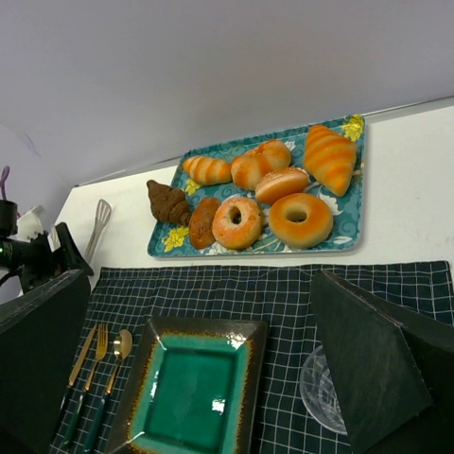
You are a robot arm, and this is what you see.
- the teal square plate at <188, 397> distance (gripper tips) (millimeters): 407
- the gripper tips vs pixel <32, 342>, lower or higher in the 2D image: higher
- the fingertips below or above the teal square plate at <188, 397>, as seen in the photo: above
